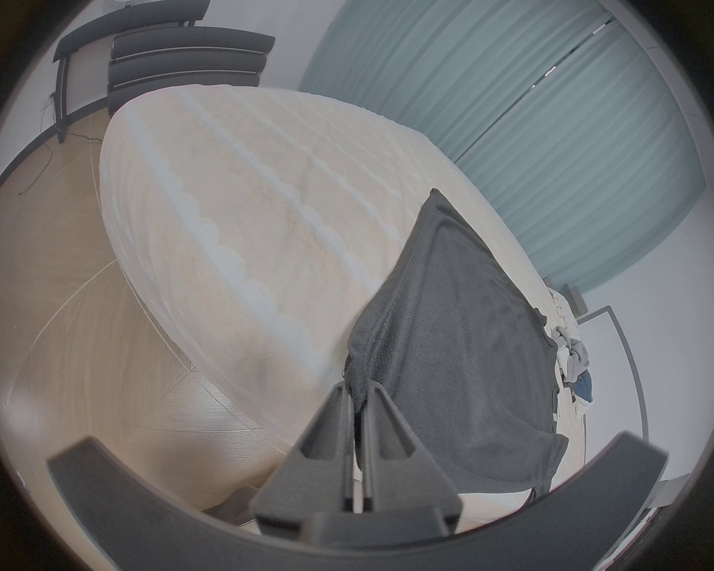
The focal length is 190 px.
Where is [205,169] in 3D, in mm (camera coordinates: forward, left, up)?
(117, 123, 96)

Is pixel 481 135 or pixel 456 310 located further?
pixel 481 135

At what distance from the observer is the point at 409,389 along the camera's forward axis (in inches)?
4.91

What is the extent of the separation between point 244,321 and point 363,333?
0.073m

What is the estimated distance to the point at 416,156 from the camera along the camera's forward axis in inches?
18.68

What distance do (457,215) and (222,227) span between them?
1.207 ft

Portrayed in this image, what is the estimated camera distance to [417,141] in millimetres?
668

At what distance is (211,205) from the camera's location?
0.110 metres

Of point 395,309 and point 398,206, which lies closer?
point 395,309

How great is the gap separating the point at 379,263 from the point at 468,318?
130mm

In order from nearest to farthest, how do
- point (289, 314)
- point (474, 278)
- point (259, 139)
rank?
point (289, 314) → point (259, 139) → point (474, 278)

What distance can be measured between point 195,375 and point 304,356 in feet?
1.506

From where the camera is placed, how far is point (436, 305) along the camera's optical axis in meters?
0.187

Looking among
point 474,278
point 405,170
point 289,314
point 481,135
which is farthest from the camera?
point 481,135

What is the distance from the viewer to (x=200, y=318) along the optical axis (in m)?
0.101

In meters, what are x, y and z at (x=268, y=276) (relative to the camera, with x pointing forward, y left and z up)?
(0.114, 0.054, 0.006)

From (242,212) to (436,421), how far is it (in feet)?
0.692

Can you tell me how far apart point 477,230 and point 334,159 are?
0.390 m

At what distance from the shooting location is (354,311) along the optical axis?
0.135 m

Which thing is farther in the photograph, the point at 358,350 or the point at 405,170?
the point at 405,170

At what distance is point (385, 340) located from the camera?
129 millimetres

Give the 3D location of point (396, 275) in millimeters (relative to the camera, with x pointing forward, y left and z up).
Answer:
(172, -37, 10)

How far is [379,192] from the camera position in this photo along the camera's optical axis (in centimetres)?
23.7
